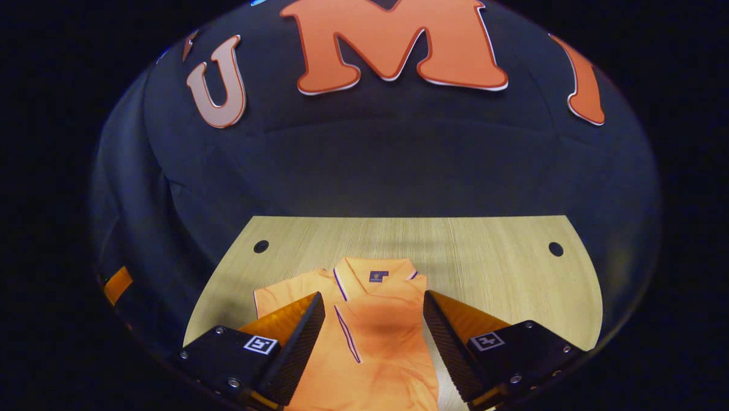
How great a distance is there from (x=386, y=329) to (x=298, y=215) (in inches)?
18.91

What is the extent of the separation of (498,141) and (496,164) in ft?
0.20

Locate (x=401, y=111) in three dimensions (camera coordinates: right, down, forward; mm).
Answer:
(64, -188, 300)

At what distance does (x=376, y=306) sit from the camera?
319mm

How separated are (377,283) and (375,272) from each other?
3.0 centimetres

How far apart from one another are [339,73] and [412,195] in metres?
0.34

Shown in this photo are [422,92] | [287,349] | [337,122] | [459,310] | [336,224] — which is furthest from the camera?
[336,224]

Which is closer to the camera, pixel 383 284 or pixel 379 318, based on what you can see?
pixel 379 318

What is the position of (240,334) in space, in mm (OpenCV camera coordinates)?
(-65, 74, 62)

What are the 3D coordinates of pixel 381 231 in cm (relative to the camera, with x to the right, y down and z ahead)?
(4.5, 7.6, 50.2)

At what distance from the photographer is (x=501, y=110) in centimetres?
23.9

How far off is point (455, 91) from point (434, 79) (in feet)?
0.14

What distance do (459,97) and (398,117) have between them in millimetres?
119

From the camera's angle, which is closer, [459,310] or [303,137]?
[459,310]

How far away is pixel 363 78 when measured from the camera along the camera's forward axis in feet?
0.86

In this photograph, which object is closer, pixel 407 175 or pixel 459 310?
pixel 459 310

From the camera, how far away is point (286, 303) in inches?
13.59

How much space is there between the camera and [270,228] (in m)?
0.58

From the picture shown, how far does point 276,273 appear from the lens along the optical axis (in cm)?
42.3

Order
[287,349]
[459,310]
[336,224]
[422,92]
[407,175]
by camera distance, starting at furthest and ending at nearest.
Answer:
[336,224], [407,175], [422,92], [459,310], [287,349]

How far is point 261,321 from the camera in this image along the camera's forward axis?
8.7 centimetres

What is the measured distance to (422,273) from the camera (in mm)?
373

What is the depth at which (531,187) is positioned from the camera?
34.2 centimetres
